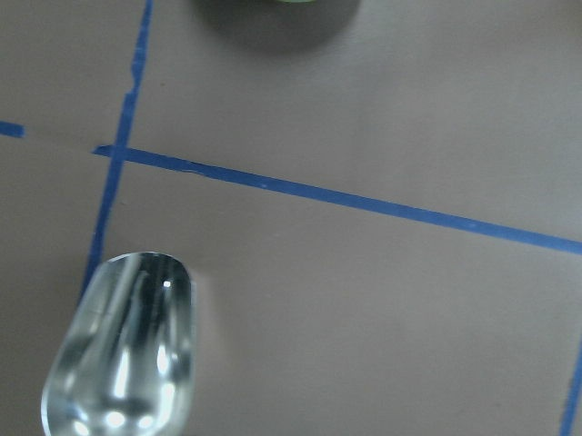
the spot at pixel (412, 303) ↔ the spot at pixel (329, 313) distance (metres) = 0.069
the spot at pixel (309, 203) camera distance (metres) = 0.338
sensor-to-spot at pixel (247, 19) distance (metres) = 0.332
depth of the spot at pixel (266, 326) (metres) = 0.339
